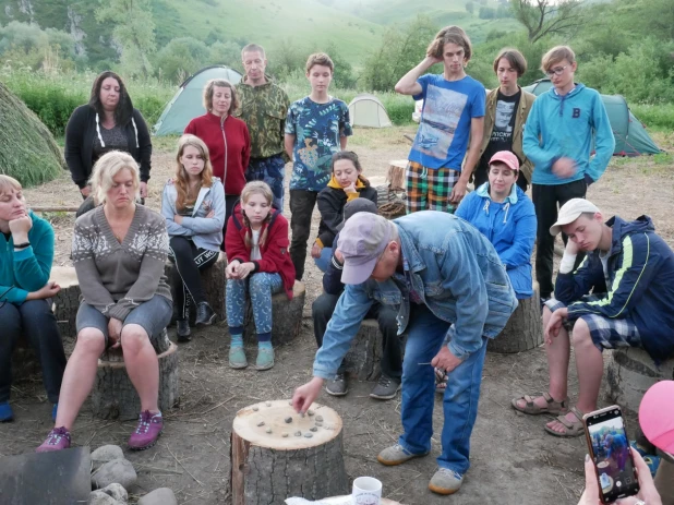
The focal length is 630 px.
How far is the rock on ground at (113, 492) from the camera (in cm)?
282.4
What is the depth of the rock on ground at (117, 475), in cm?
298.6
